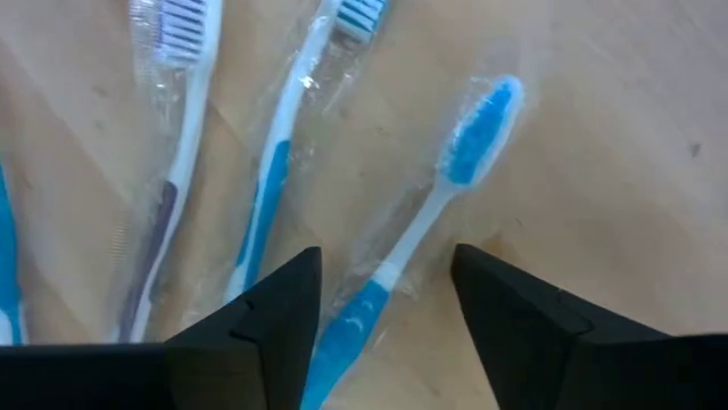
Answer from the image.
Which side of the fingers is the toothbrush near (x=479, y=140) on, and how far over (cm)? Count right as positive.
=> 1.9
